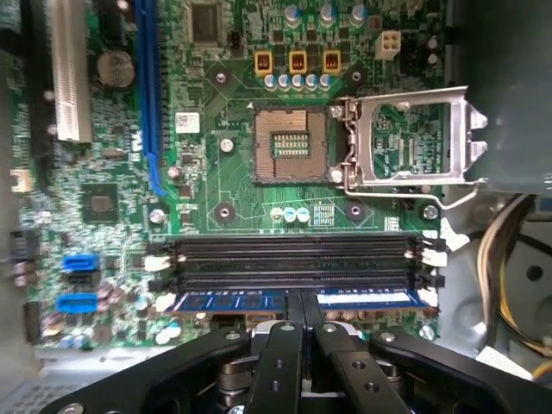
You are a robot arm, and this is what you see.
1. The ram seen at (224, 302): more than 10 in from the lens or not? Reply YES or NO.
NO
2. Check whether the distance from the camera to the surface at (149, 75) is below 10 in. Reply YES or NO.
YES
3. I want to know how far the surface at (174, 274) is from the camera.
Close to 7.5 in.
